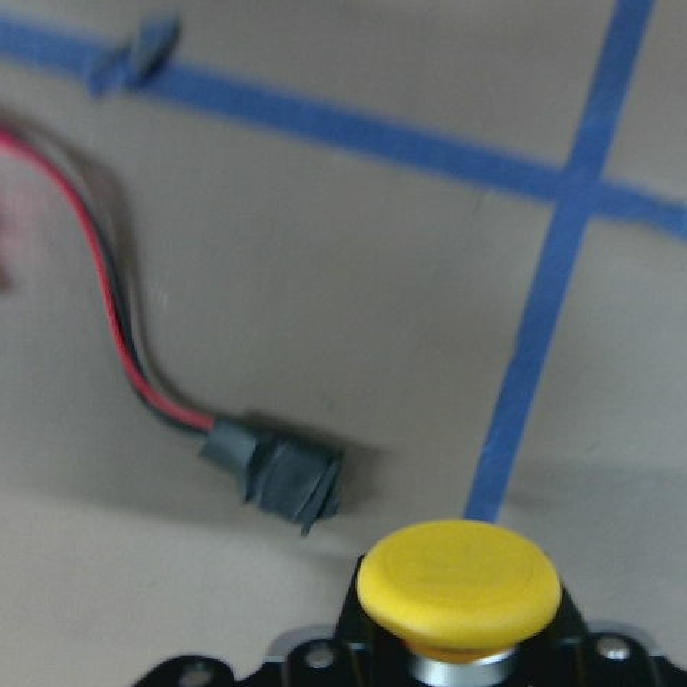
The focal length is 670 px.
the yellow-capped button_width:
0.034 m
